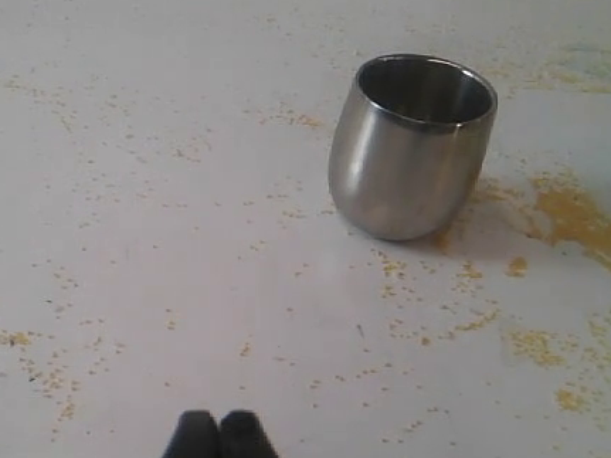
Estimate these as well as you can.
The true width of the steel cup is 7 centimeters.
